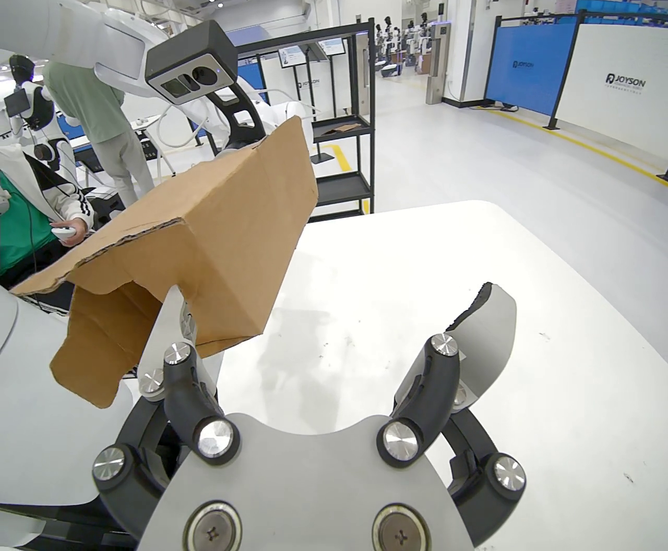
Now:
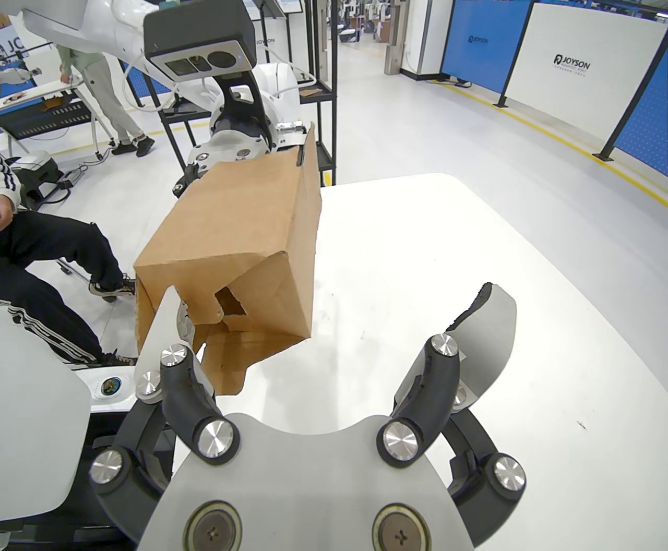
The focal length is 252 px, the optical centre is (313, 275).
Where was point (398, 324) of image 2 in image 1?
hidden
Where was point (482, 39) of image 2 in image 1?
[528, 64]
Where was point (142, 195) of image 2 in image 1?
hidden
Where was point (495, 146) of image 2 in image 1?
[546, 169]
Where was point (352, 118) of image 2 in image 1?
[393, 147]
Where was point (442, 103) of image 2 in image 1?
[486, 128]
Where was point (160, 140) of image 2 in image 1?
hidden
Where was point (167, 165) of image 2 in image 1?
hidden
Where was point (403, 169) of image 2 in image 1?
[444, 195]
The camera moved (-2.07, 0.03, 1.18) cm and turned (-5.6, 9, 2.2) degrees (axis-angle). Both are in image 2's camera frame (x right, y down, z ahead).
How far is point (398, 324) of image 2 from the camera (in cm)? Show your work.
Same point in image 1: hidden, so can't triangulate
Depth by eye ≈ 35.2 cm
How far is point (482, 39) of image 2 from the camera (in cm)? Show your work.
Same point in image 1: (528, 64)
Lens distortion: too large to triangulate
Depth by eye ≈ 274.0 cm
